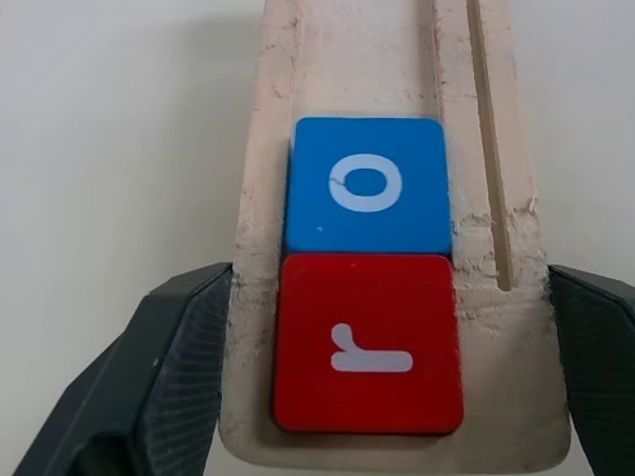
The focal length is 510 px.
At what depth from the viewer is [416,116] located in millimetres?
112

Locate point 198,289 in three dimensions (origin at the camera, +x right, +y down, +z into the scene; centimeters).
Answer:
(-1.9, 0.9, 8.4)

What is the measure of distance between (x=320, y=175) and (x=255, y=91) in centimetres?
3.2

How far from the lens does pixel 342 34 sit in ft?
0.409

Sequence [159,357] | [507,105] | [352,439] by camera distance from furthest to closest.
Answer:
[507,105]
[352,439]
[159,357]

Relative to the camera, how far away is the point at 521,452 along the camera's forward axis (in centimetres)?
8.2

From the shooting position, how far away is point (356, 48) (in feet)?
0.401

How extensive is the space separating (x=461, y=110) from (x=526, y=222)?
0.029 meters

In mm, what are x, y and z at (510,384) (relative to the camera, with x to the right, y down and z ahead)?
(34, 26, 86)

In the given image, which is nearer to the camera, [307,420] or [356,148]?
[307,420]

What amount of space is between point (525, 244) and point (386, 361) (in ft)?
0.120

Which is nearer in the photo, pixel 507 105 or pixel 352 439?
pixel 352 439

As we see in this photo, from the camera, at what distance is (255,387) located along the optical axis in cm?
8.9

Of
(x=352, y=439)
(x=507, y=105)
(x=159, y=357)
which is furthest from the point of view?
(x=507, y=105)

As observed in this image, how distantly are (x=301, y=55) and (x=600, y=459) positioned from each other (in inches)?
4.09

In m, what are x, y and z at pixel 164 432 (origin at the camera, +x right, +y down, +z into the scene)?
(-0.019, 0.025, 0.065)

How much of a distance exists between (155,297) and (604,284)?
0.072 meters

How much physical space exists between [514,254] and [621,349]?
0.029m

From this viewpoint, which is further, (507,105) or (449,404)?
(507,105)

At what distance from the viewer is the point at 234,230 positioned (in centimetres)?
13.7

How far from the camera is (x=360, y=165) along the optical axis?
102 mm

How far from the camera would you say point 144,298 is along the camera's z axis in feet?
0.255

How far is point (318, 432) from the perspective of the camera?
83 millimetres
